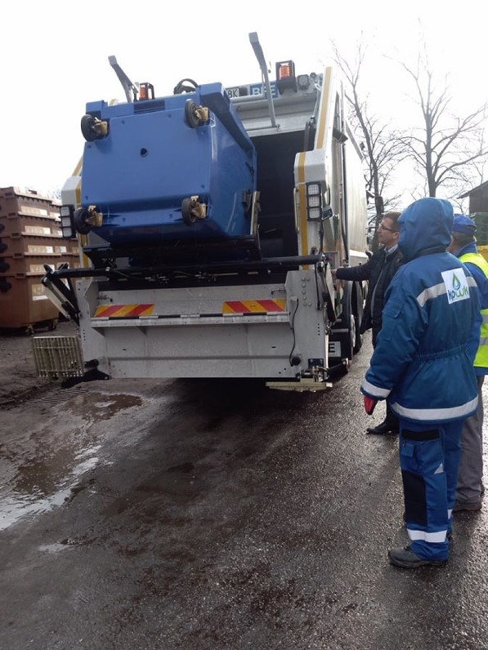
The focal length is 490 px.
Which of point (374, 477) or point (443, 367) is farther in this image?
point (374, 477)

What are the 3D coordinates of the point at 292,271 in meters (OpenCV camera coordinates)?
(0.38, -0.42, 3.82)

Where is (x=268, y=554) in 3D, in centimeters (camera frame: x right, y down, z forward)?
(13, 123, 262)

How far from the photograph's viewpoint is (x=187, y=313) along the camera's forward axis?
405cm

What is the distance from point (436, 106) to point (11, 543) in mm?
26016

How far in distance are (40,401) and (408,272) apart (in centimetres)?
495

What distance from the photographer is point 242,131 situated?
4.03 m

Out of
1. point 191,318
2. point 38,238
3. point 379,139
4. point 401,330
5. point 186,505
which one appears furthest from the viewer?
point 379,139

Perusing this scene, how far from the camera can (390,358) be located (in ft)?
7.75

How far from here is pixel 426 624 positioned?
2.06m

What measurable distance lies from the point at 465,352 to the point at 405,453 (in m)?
0.59

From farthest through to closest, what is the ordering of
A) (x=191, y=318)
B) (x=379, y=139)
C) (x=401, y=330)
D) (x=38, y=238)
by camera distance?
(x=379, y=139), (x=38, y=238), (x=191, y=318), (x=401, y=330)

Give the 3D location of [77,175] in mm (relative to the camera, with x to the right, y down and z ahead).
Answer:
(-1543, -1381, 4564)

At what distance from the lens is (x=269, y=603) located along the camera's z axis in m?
2.25

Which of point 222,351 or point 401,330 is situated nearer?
point 401,330

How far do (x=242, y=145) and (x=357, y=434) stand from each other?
2663mm

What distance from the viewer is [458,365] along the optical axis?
7.83 ft

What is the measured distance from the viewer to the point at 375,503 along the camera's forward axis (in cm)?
307

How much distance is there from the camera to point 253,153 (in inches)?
176

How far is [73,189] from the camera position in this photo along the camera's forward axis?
4.40 m

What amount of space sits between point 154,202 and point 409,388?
6.98 ft

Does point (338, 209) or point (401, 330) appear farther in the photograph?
point (338, 209)

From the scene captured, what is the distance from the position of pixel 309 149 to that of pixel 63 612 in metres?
3.87
